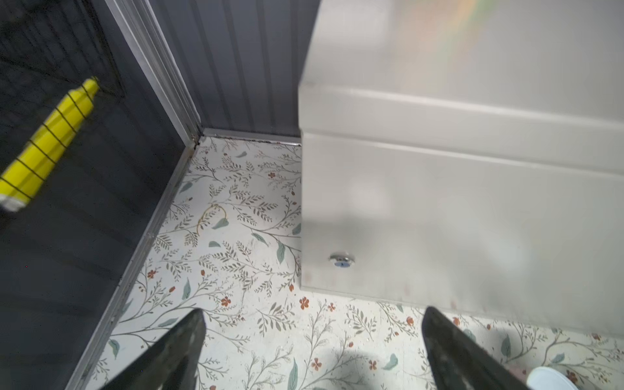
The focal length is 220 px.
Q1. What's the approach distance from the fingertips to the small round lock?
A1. 4.2 inches

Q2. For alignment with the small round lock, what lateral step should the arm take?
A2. Right: 1.3 inches

